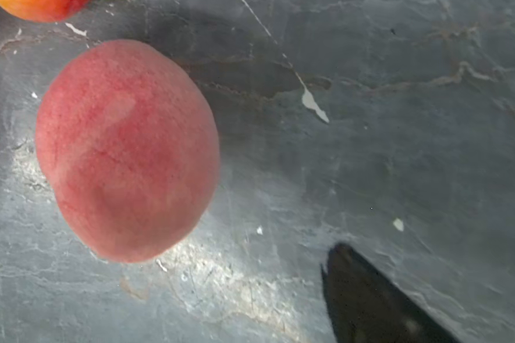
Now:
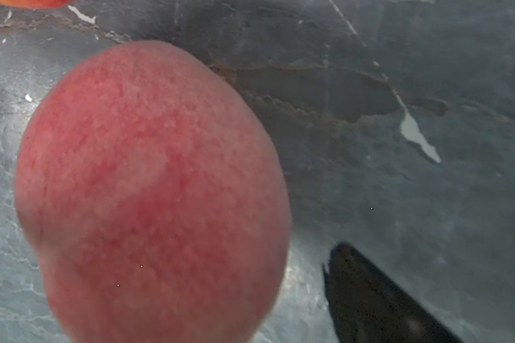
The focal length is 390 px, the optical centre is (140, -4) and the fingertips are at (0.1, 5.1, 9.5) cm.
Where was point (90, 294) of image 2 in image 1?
[88, 187]
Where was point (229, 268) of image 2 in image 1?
[173, 163]
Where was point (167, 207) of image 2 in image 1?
[135, 129]
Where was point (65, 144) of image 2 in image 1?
[71, 97]
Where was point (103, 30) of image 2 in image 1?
[92, 40]
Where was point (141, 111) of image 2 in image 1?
[119, 75]
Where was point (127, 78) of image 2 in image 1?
[110, 57]
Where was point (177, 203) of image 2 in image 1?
[141, 126]
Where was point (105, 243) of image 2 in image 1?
[97, 154]
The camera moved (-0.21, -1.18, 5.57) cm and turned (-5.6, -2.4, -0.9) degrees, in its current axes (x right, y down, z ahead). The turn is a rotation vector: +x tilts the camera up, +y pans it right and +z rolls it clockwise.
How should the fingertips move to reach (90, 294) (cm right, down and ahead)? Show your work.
Match in image 1: (88, 187)
Lens distortion: small
With the camera's turn undone = (88, 187) rotated by (5.6, 2.4, 0.9) degrees = (104, 140)
Disparity in y = 140 - 294 = -154 px
Pixels from centre = 140 - (-4) = 144 px
Depth = (focal length * move down - pixels from centre * move ahead) / disparity = (390 * (-1.18) - 144 * 5.57) / (-154) = (-460.2 - 802.08) / (-154) = -1262.28 / (-154) = 8.2 cm
Right of the camera ≈ -1.0 cm
Down from the camera ≈ 5.8 cm
Offset = (right, down, depth) - fingertips = (-1.0, 5.8, 8.2) - (0.1, 5.1, 9.5) = (-1.1, 0.7, -1.3) cm
Between the fingers? yes
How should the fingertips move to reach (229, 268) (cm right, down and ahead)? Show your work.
Match in image 1: (173, 163)
Lens distortion: small
With the camera's turn undone = (173, 163) rotated by (5.6, 2.4, 0.9) degrees = (186, 121)
Disparity in y = 121 - 268 = -147 px
Pixels from centre = 121 - (-4) = 125 px
Depth = (focal length * move down - pixels from centre * move ahead) / disparity = (390 * (-1.18) - 125 * 5.57) / (-147) = (-460.2 - 696.25) / (-147) = -1156.45 / (-147) = 7.9 cm
Right of the camera ≈ 1.8 cm
Down from the camera ≈ 5.2 cm
Offset = (right, down, depth) - fingertips = (1.8, 5.2, 7.9) - (0.1, 5.1, 9.5) = (1.7, 0.1, -1.6) cm
Between the fingers? yes
